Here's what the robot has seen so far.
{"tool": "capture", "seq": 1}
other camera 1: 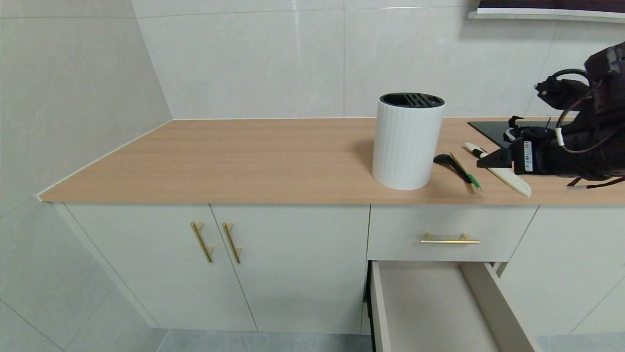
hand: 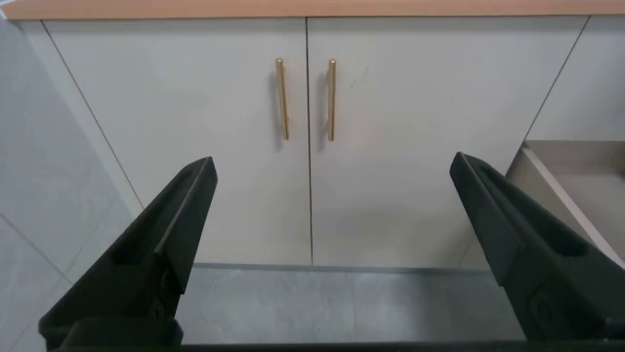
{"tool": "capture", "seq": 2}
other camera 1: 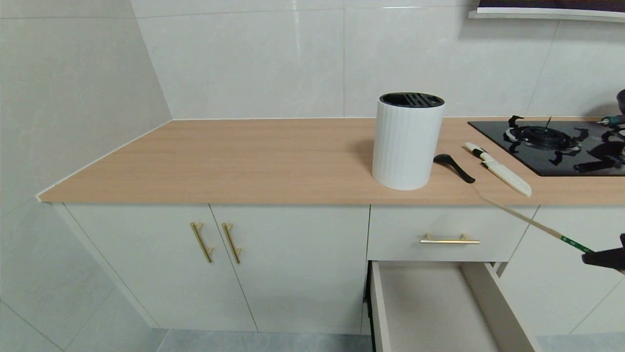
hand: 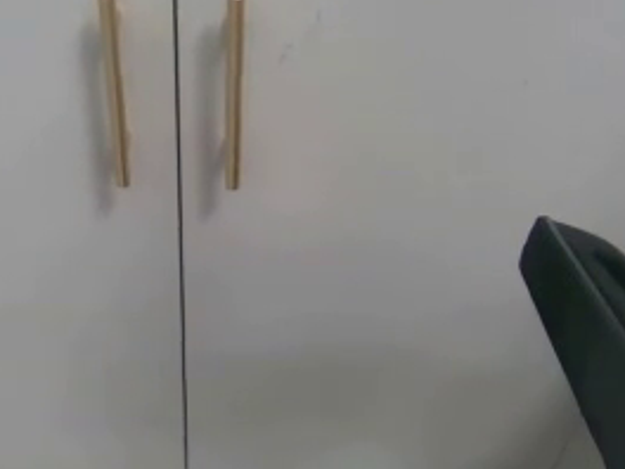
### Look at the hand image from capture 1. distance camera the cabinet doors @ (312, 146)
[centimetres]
About 55.8 cm from the camera.

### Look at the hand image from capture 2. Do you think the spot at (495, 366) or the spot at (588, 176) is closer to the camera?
The spot at (588, 176) is nearer.

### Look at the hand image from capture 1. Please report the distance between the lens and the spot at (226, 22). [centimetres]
Roughly 41.6 cm from the viewpoint.

